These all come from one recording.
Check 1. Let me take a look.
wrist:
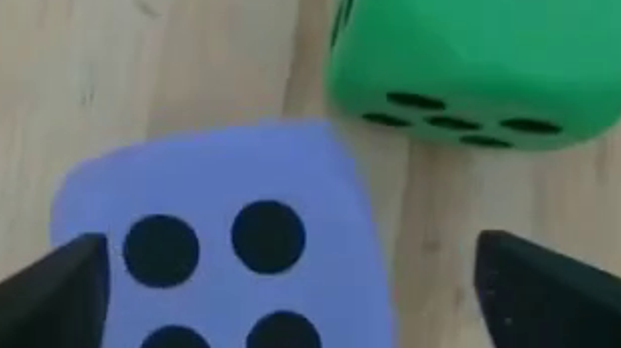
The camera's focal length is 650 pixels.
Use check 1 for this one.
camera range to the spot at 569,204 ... 9.6 inches
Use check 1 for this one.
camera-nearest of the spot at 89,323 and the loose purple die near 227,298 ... the spot at 89,323
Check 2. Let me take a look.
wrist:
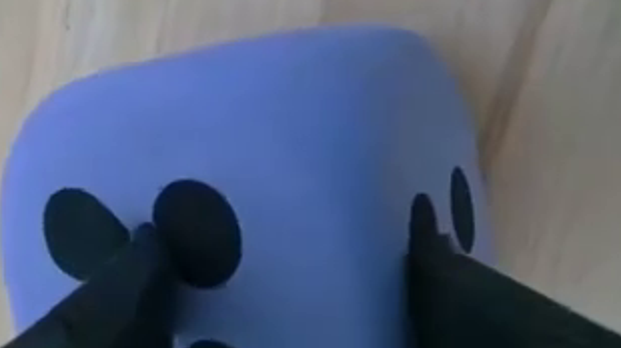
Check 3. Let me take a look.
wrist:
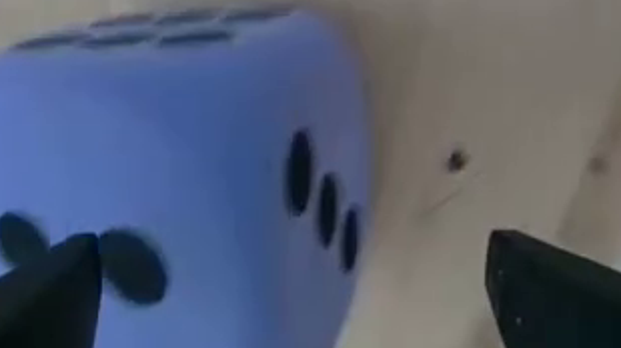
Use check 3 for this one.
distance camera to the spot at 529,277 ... 3.9 inches
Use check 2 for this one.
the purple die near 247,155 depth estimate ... 3.6 inches
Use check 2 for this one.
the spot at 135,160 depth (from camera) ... 3.8 inches
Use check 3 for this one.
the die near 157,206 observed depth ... 4.8 inches
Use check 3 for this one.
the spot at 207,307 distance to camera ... 5.1 inches
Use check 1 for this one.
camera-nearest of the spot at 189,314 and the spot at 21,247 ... the spot at 189,314
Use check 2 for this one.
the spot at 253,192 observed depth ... 3.6 inches
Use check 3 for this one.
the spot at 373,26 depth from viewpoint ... 6.7 inches
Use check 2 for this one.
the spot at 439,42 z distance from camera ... 5.4 inches
